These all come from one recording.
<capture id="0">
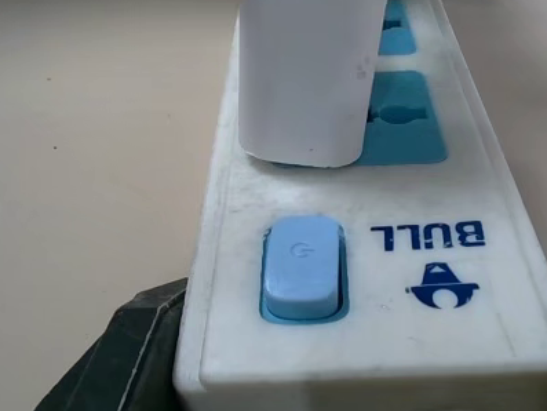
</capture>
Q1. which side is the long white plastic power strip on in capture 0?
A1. Right

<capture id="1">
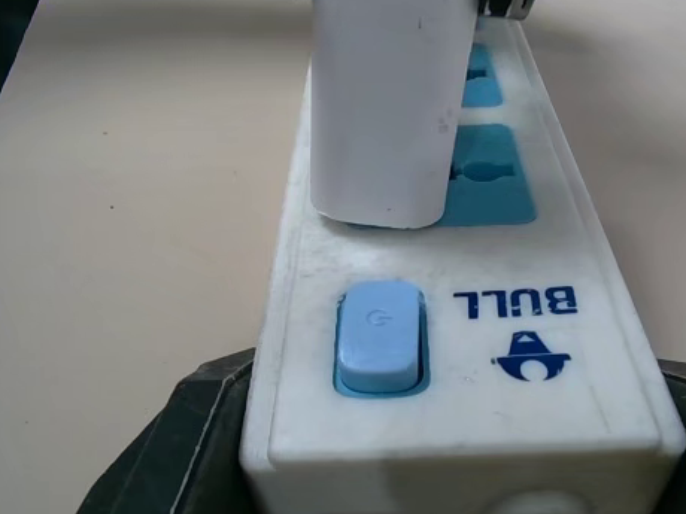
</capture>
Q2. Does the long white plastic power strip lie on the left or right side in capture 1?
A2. Right

